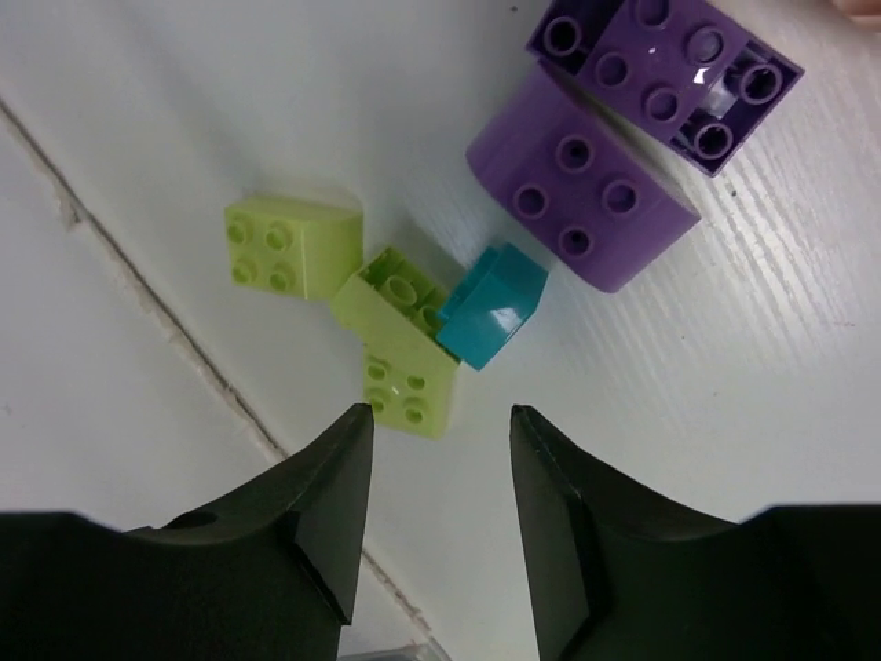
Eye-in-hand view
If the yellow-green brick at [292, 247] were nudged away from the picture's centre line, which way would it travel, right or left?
Left.
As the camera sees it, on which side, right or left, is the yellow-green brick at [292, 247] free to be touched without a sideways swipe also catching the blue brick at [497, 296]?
Left.
